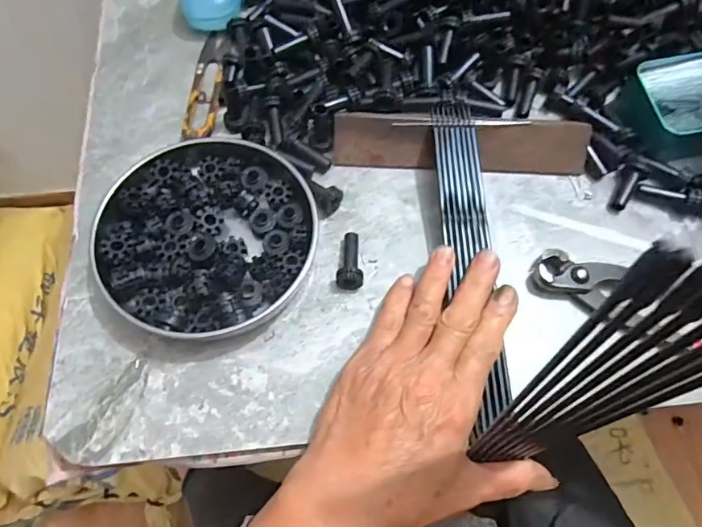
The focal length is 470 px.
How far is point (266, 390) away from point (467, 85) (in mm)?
267

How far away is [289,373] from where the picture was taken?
29.4 centimetres

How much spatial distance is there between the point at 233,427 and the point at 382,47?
299 mm

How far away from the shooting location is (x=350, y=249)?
1.040 ft

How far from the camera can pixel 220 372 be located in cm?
29.3

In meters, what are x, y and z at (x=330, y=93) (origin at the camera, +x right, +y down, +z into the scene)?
(-0.015, -0.127, 0.353)

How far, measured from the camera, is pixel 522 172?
0.356m

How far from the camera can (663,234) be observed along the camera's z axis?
0.334 meters

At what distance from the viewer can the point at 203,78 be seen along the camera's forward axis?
38.0cm

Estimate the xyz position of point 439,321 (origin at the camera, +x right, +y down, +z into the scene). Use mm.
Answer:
(53, 35, 281)

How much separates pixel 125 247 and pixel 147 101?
143mm

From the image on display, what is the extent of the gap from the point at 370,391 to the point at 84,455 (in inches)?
6.76

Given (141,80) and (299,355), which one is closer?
(299,355)

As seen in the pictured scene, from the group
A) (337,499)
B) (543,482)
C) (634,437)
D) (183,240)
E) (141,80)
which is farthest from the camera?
(634,437)

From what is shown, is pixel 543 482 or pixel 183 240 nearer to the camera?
pixel 543 482

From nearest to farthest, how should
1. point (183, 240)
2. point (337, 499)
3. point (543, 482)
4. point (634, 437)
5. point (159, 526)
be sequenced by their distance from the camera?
point (337, 499)
point (543, 482)
point (183, 240)
point (159, 526)
point (634, 437)

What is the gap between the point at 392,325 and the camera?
0.285m

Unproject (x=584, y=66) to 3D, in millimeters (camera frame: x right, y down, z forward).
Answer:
(187, -158, 380)

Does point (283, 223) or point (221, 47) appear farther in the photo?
point (221, 47)

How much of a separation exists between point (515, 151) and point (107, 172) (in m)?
0.300

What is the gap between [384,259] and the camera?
0.324 meters

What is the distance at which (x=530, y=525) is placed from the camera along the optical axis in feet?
1.587

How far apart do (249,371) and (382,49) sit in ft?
0.866
